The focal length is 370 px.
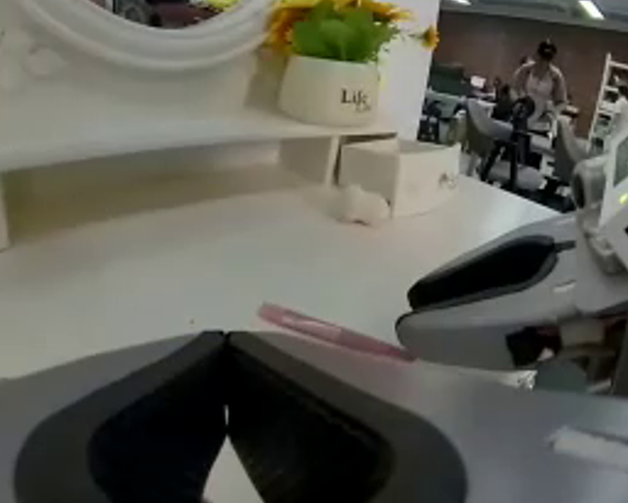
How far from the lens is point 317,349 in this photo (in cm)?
10.5

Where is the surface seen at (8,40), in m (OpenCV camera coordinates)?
(-0.280, -0.187, 0.228)

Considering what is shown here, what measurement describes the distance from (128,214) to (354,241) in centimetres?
23.1

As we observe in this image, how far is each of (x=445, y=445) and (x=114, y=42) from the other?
0.40 metres

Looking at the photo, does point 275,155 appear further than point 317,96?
Yes

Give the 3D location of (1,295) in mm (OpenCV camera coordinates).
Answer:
(-214, 44, 207)

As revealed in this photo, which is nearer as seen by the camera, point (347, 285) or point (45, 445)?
point (45, 445)

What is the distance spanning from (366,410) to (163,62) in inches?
15.62

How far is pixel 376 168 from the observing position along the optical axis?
0.46 m

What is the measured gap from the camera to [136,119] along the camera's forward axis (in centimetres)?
35.9

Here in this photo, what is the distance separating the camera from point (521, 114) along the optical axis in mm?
2536

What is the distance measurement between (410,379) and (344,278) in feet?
0.78

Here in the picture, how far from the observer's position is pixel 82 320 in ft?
0.71

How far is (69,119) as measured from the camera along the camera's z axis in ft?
1.02

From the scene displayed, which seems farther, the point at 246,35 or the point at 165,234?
the point at 246,35

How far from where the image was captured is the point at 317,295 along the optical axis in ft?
0.99

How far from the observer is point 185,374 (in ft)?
0.29

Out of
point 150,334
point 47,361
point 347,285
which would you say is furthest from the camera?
point 347,285

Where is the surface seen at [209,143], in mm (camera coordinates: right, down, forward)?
(-96, -100, 327)

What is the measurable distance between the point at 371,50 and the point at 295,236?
0.25 m

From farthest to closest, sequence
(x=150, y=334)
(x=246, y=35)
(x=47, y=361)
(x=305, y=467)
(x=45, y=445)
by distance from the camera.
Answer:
(x=246, y=35)
(x=150, y=334)
(x=47, y=361)
(x=305, y=467)
(x=45, y=445)

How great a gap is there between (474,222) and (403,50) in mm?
419

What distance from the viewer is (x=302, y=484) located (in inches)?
3.56
